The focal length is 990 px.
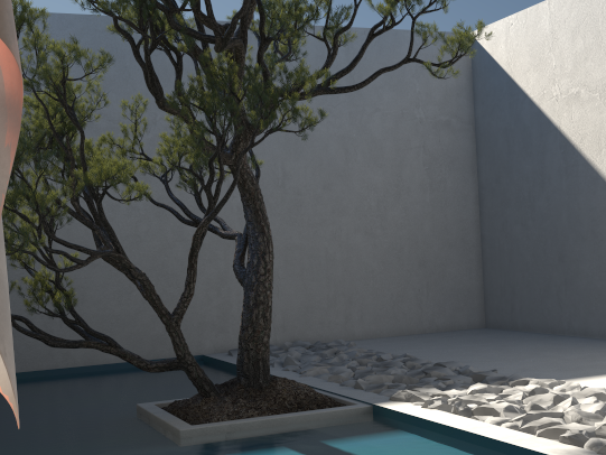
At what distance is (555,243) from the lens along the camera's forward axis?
8.06m

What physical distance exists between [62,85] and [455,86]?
5.37 metres

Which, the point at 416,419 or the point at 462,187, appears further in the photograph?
the point at 462,187

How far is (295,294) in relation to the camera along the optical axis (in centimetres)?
848

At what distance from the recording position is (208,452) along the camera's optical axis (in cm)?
434

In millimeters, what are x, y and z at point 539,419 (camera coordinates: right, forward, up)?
(1008, 4154, -820)

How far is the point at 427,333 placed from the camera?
8909mm

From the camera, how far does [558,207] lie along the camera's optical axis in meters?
8.00

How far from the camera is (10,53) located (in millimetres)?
1285

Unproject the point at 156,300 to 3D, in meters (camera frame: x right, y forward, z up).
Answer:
(-0.74, 5.05, -0.37)

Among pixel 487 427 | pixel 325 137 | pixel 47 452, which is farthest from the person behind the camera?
pixel 325 137

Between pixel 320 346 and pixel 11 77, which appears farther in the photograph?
pixel 320 346

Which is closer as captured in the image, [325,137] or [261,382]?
[261,382]

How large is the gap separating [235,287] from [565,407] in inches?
167

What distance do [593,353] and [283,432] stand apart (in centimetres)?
283

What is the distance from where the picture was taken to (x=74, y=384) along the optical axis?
7065 mm

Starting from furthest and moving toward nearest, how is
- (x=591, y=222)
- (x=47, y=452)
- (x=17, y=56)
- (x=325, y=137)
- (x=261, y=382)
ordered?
(x=325, y=137)
(x=591, y=222)
(x=261, y=382)
(x=47, y=452)
(x=17, y=56)

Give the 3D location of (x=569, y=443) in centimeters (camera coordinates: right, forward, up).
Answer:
(103, 377, -84)

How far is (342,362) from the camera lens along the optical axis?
6853mm

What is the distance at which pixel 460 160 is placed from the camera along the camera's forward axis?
29.9 feet

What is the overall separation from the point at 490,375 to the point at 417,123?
378 centimetres

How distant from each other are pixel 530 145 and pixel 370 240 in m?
1.62

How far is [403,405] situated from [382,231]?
3932 millimetres
